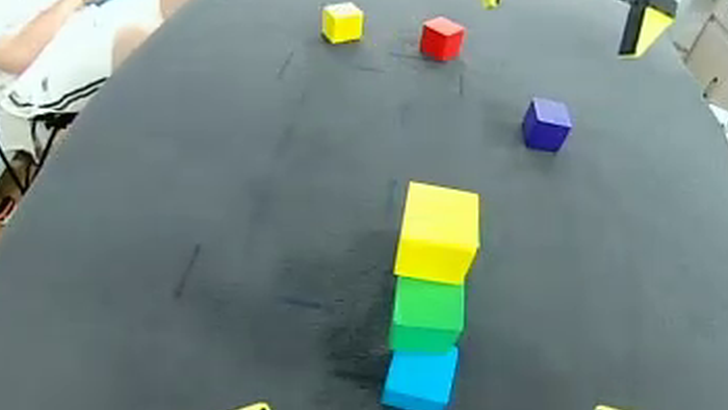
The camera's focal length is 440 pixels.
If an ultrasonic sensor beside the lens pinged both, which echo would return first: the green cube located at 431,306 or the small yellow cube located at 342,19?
the green cube
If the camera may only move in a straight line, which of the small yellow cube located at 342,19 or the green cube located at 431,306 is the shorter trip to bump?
the green cube
